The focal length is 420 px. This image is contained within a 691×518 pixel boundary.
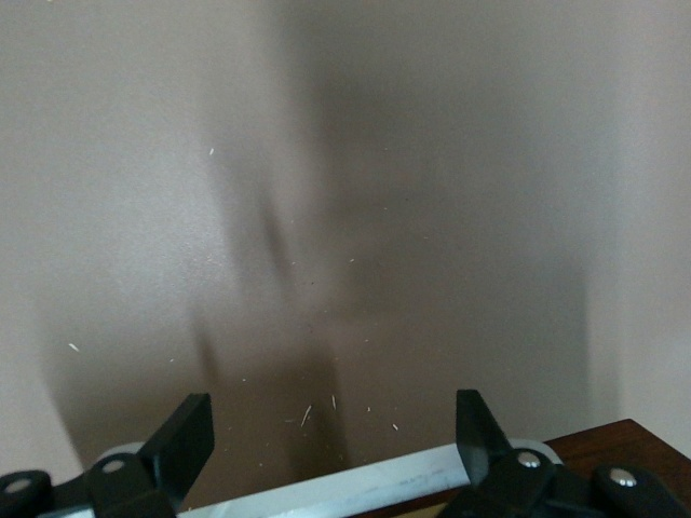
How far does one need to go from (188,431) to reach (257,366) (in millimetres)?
140

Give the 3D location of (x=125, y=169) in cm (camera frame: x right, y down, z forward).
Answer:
(-12.4, -5.2, 23.1)

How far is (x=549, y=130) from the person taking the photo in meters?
0.26

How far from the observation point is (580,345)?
0.30 meters

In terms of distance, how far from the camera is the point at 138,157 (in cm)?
23.0

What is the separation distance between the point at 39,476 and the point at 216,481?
20.8 centimetres

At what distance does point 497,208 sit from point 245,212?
6.26 inches

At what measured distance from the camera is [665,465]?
6.77 inches

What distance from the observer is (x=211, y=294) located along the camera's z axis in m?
0.26

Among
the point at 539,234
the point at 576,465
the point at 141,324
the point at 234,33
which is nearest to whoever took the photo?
the point at 576,465

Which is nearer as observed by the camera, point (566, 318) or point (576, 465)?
point (576, 465)

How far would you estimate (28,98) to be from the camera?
21.6cm

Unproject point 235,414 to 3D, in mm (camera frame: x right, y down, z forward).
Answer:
(-75, 100, 277)

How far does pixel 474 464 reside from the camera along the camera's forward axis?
0.13m

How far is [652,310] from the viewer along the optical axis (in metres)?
0.31

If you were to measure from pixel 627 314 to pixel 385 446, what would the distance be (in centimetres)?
20.2

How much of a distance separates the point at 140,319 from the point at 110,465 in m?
0.16

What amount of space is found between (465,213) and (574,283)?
0.324 ft

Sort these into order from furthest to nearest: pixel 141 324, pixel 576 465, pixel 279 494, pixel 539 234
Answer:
pixel 539 234 > pixel 141 324 > pixel 576 465 > pixel 279 494

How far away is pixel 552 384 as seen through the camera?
31.0 cm

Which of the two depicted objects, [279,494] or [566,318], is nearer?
[279,494]

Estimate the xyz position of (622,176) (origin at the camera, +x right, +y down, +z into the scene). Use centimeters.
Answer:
(18.4, -5.9, 27.9)
